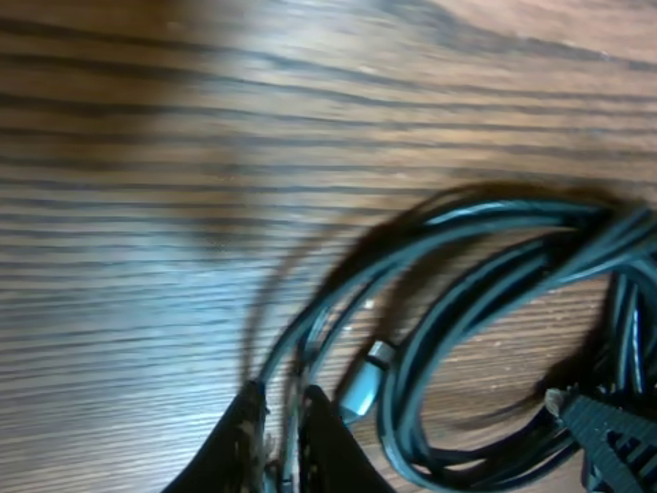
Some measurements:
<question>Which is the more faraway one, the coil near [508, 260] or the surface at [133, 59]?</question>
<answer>The coil near [508, 260]</answer>
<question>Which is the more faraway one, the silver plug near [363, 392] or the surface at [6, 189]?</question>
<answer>The silver plug near [363, 392]</answer>
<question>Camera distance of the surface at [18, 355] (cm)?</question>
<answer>About 10.3 centimeters</answer>
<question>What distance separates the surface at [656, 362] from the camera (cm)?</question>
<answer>About 16.9 centimeters</answer>
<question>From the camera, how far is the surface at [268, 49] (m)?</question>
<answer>About 0.082 meters</answer>
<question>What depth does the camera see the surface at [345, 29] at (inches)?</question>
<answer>About 3.3 inches</answer>
